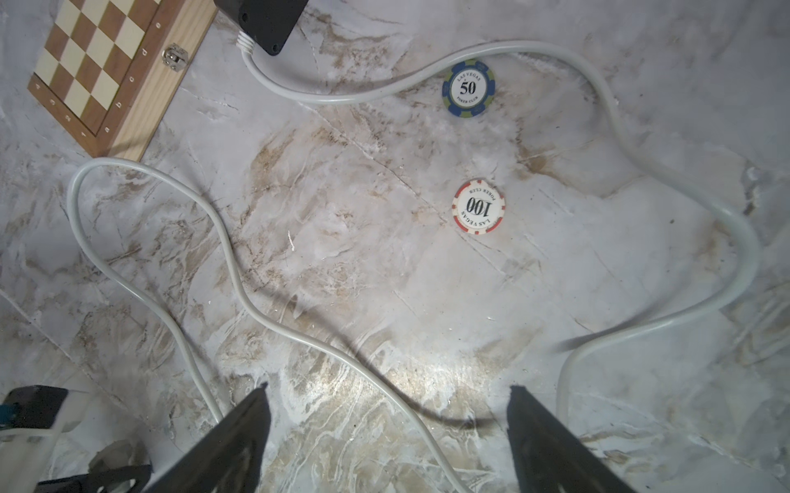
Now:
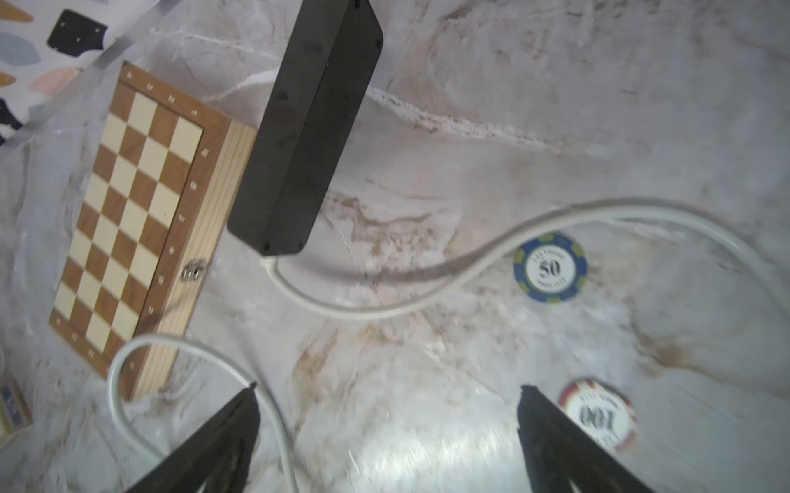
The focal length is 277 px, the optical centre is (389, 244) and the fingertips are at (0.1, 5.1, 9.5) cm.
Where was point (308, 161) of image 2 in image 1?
out of view
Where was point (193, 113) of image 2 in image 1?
out of view
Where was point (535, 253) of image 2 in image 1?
[460, 74]
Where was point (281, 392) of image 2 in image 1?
[239, 181]
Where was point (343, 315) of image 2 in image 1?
[301, 96]
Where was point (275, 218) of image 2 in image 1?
out of view
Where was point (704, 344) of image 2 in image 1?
[561, 157]
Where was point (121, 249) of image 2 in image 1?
[109, 20]
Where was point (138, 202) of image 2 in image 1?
out of view
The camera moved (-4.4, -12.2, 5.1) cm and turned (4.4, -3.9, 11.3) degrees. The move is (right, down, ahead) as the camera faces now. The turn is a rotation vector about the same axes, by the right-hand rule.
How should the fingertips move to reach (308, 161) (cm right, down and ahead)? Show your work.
In image 1: out of view, so can't triangulate
Estimated depth ≈ 18.1 cm
Right of the camera ≈ -5.3 cm
Down from the camera ≈ -5.1 cm
From the fingertips = (right, down, depth) − fingertips = (-5.3, -5.1, 18.1) − (0.1, 5.1, 9.5) = (-5.4, -10.2, 8.6) cm
Between the fingers? no
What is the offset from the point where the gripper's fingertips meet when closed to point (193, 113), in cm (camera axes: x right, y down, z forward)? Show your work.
In image 1: out of view, so can't triangulate
Estimated depth ≈ 20.6 cm
Right of the camera ≈ -14.6 cm
Down from the camera ≈ -9.1 cm
From the fingertips = (right, down, depth) − fingertips = (-14.6, -9.1, 20.6) − (0.1, 5.1, 9.5) = (-14.7, -14.2, 11.1) cm
Between the fingers? no
